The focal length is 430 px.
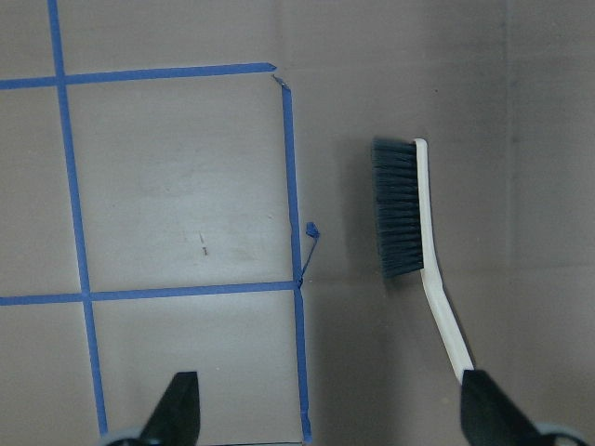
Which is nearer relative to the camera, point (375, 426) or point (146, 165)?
point (146, 165)

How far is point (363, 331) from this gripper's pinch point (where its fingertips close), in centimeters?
34.5

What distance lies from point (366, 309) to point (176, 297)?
8.53 inches

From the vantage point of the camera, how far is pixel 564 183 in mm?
475

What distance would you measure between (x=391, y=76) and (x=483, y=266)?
0.766 feet

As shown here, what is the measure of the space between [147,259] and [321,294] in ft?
0.653

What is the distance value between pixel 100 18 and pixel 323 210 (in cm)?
31.1

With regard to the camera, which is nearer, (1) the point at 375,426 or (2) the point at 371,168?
(2) the point at 371,168

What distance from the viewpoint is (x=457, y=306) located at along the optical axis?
491 mm

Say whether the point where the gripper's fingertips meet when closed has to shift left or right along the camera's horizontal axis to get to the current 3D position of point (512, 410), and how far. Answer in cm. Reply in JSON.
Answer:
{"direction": "right", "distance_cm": 4.5}

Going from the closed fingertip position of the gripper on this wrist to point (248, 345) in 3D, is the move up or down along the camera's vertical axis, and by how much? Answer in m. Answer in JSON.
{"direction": "down", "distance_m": 0.081}

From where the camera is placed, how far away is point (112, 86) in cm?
46.1

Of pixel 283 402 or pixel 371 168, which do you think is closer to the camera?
pixel 371 168

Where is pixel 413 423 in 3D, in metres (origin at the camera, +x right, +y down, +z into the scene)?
(0.133, 0.234, 0.507)

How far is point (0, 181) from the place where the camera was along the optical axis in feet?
1.549

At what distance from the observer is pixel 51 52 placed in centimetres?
45.6

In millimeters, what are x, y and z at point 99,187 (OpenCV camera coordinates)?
(-221, -41, 473)

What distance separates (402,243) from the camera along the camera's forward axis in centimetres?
45.8

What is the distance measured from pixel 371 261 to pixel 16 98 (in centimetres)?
42.5

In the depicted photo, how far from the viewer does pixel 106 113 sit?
0.464 m

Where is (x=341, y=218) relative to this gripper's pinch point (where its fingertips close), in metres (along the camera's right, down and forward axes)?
(0.034, -0.064, 0.319)

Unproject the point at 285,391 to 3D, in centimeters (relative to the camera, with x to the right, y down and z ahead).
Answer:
(-1.6, 19.4, 50.2)

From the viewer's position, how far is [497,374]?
0.500 meters

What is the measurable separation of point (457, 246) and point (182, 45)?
1.216 feet

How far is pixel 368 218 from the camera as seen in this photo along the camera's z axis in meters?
0.479
